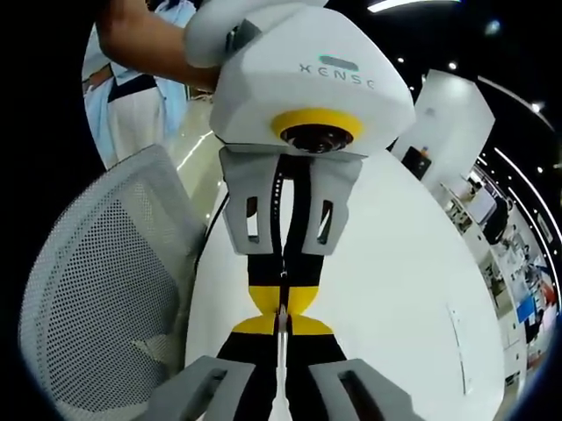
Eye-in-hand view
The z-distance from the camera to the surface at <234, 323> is 20cm.
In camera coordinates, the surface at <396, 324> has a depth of 25cm.
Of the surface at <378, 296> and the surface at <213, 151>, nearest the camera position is the surface at <378, 296>.
